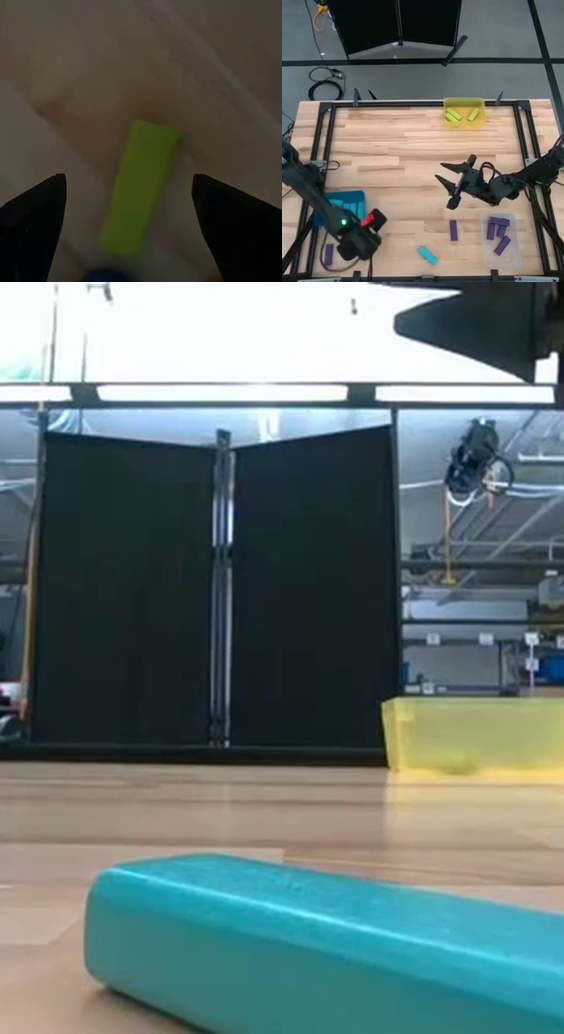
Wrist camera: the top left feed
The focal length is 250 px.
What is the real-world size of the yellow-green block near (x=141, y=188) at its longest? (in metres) I'd put the yellow-green block near (x=141, y=188) at 0.087 metres.
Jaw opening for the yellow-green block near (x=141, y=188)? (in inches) 1.2 inches, roughly.
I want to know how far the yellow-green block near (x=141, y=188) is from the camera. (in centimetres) That's 15.4 centimetres.
